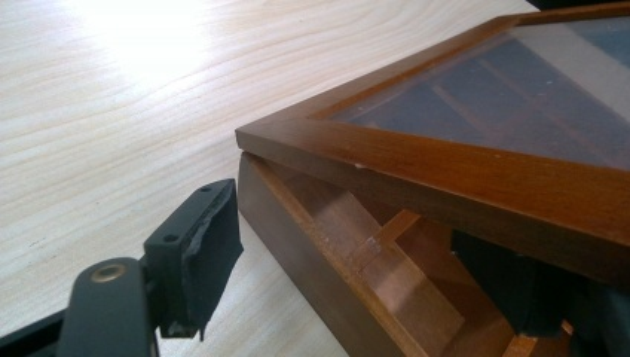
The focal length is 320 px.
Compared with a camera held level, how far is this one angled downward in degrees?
54
